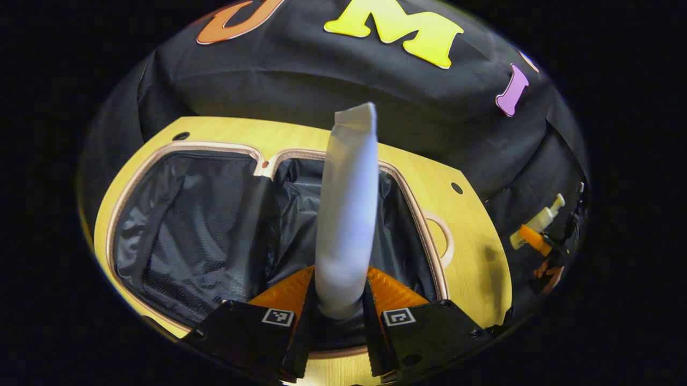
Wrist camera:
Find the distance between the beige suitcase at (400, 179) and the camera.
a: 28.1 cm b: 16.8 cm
a
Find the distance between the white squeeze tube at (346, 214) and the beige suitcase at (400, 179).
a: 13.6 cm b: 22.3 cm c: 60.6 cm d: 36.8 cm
b
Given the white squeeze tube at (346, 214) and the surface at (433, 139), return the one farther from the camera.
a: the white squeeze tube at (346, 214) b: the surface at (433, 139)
b
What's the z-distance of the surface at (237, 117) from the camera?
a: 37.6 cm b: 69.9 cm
a
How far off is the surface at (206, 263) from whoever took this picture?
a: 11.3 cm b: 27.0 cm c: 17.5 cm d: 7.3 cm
a
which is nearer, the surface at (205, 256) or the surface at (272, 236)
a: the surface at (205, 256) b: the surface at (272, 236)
a
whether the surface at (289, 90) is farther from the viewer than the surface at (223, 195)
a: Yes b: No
a
